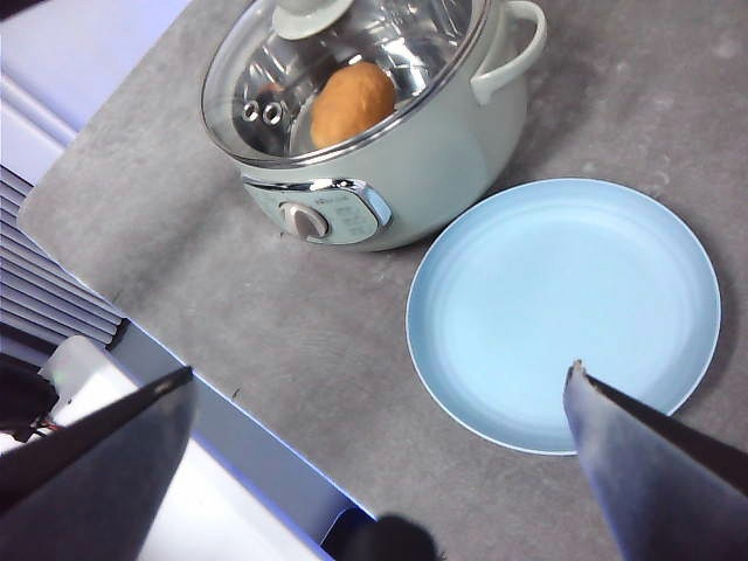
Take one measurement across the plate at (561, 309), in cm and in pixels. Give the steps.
Actual span: about 20.1 cm
Edge pixels: (417, 372), (707, 253)
Span in pixels = sqrt((707 - 417)^2 + (372 - 253)^2) = 313 px
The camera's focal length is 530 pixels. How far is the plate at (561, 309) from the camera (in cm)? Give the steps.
Distance = focal length * actual span / span in pixels = 530 * 20.1 / 313 = 34.0 cm
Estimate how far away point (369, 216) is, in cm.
37.9
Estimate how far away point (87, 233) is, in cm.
66.2
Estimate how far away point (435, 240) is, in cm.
44.4
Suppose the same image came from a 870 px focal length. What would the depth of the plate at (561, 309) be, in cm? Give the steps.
Distance = focal length * actual span / span in pixels = 870 * 20.1 / 313 = 55.9 cm
